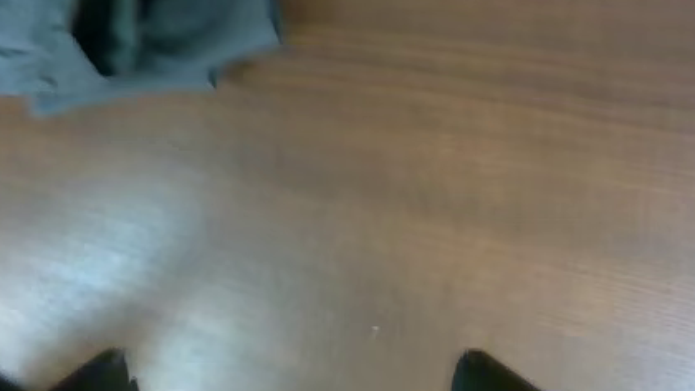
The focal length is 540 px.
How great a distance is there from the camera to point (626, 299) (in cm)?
26.4

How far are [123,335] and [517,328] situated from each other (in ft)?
0.97

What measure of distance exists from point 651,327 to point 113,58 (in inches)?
12.81

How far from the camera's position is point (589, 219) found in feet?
0.87

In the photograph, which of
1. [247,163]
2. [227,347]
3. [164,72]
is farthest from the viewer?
[227,347]

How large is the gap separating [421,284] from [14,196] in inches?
14.42

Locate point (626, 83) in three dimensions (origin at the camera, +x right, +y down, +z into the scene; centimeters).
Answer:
(12.3, -5.0, 25.0)

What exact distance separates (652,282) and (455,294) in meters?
0.09

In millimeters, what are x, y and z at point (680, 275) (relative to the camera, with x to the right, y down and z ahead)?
(147, 35, 254)

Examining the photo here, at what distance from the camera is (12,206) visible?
447 mm

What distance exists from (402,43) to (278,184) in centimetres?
11.2

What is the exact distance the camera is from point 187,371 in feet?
1.27

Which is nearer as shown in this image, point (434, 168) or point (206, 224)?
point (434, 168)

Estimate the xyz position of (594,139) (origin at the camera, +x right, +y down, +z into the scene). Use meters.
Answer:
(0.113, -0.026, 0.258)

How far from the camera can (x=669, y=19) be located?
0.787 feet

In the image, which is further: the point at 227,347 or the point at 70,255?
the point at 70,255

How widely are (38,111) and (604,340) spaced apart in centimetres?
38.3

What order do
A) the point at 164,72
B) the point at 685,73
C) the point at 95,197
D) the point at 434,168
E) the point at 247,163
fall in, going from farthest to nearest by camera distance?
the point at 95,197
the point at 247,163
the point at 164,72
the point at 434,168
the point at 685,73

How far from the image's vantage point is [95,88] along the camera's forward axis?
337 mm

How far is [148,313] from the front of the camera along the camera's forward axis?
396 mm

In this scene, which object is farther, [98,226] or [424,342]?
[98,226]

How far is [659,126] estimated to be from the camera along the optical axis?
0.812ft

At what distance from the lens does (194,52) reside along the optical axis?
0.30 metres
